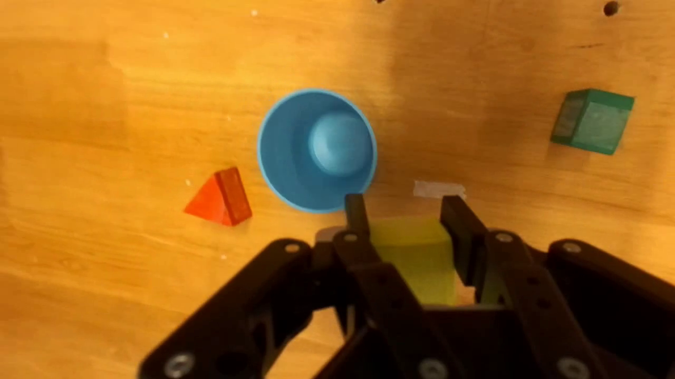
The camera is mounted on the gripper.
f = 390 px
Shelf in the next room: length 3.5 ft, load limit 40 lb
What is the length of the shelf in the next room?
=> 3.5 ft
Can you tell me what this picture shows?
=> A black robotic gripper holds a yellow-green block above a wooden surface with a blue cup, a red block and a green block on it.
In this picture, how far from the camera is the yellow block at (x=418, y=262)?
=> 145 millimeters.
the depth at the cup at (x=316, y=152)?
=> 321 millimeters.
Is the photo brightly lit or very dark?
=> Fairly bright, with warm light
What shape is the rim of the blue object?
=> Round
